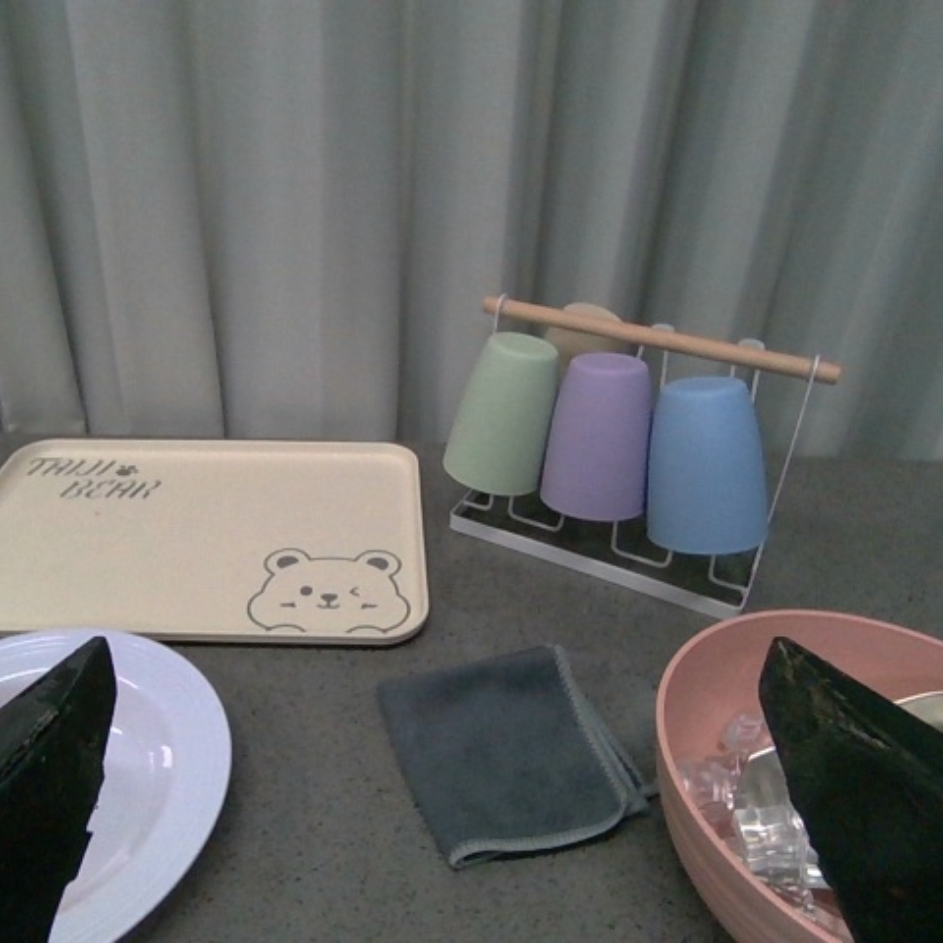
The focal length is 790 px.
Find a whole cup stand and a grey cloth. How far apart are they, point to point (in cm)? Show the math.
Whole cup stand: pixel (554, 533), depth: about 64.6 cm
Grey cloth: pixel (505, 747), depth: about 45.4 cm
Gap across the image: about 13.5 cm
Depth gap = 64.6 - 45.4 = 19.2 cm
Distance = sqrt(gap across the image^2 + depth gap^2) = sqrt(13.5^2 + 19.2^2) = 23.5 cm
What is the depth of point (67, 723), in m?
0.085
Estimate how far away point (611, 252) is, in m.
0.711
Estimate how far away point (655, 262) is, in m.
0.746
